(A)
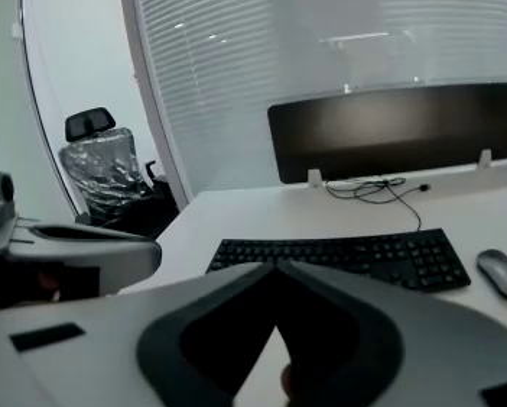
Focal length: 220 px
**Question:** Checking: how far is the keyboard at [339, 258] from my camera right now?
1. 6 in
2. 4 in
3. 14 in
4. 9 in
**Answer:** 3. 14 in

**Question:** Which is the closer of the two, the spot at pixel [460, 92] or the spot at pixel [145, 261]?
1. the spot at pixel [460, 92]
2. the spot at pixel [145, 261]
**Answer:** 2. the spot at pixel [145, 261]

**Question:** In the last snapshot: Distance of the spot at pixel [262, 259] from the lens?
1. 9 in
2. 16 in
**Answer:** 2. 16 in

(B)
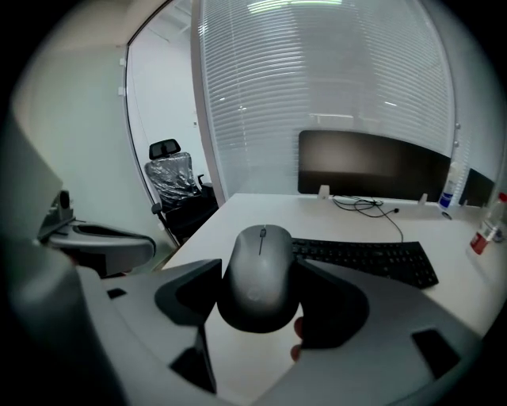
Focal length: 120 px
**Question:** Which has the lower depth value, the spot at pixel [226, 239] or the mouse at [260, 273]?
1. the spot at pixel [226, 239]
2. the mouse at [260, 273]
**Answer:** 2. the mouse at [260, 273]

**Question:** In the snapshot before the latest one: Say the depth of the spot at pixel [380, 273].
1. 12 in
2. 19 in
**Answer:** 1. 12 in

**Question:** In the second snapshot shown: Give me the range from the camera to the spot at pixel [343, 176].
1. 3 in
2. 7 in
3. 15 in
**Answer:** 3. 15 in

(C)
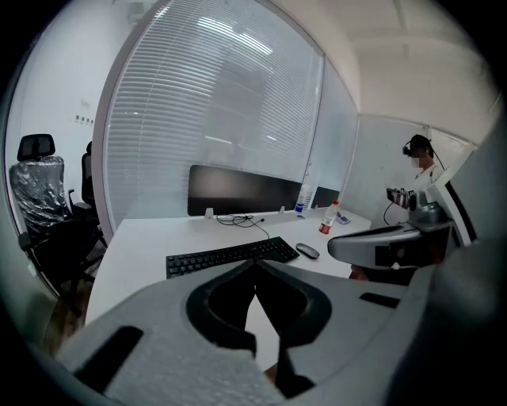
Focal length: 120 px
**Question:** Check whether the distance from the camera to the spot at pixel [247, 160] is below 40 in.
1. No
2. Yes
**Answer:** 2. Yes

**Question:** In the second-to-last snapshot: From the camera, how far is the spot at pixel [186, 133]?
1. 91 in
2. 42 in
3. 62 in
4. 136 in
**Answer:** 3. 62 in

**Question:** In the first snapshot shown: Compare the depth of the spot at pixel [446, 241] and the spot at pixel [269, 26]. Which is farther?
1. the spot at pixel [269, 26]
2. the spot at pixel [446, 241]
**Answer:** 1. the spot at pixel [269, 26]

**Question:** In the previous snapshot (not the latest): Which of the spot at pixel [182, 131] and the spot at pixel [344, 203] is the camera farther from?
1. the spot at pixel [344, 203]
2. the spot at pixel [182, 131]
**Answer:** 2. the spot at pixel [182, 131]

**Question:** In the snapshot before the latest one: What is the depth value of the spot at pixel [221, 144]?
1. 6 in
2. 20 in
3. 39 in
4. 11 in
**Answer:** 2. 20 in

